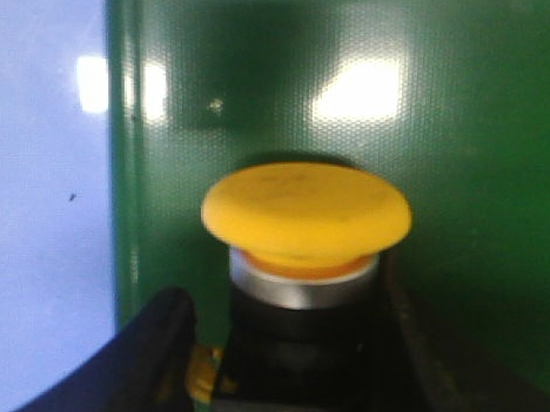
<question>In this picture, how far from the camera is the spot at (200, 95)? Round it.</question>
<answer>About 5 inches</answer>
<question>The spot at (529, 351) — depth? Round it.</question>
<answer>About 5 inches</answer>
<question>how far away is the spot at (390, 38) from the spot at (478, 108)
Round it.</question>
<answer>About 1 inch</answer>
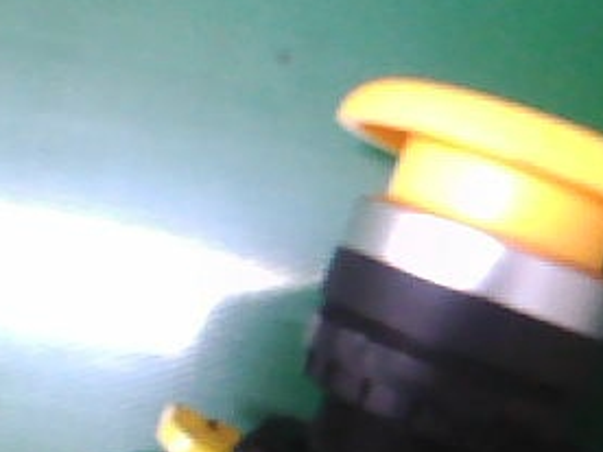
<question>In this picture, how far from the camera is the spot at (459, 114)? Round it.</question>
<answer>About 4 inches</answer>
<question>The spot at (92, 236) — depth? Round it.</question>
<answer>About 5 inches</answer>
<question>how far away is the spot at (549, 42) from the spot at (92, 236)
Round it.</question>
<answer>About 2 inches</answer>
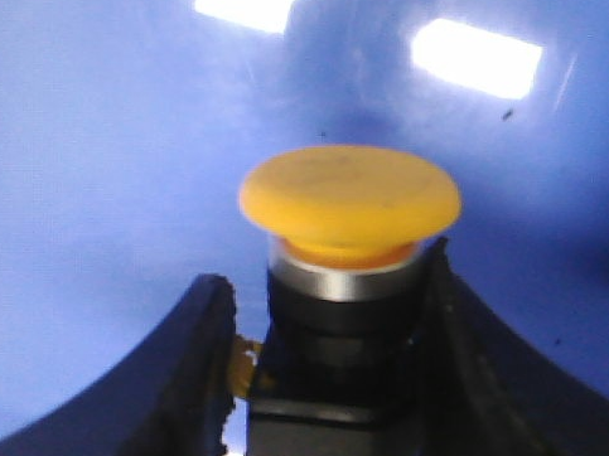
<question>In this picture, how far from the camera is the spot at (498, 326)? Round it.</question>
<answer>About 4 inches</answer>
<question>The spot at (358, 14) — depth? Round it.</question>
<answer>About 6 inches</answer>
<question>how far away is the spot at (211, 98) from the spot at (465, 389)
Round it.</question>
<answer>About 4 inches</answer>
